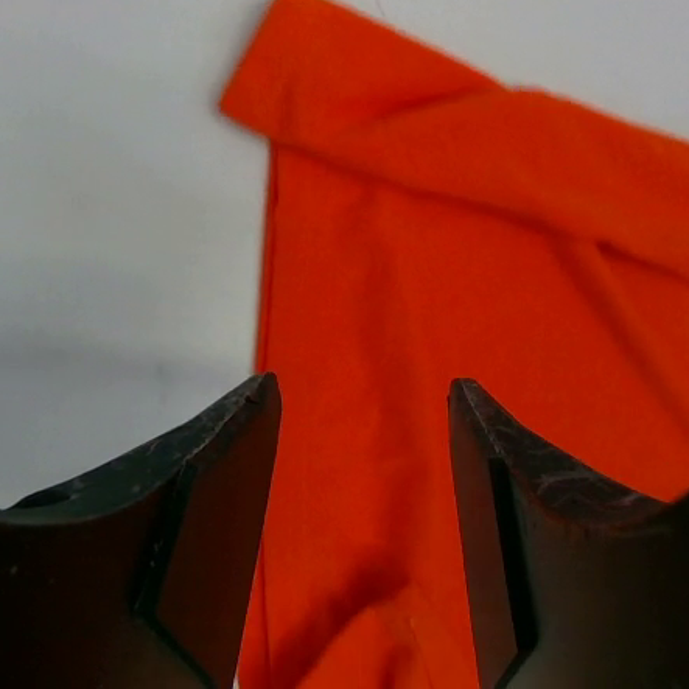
jaw tips to the orange cloth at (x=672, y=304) forward along the gripper's pointing direction: 0.124 metres
the orange cloth horizontal offset from tool tip: 0.153 metres to the right
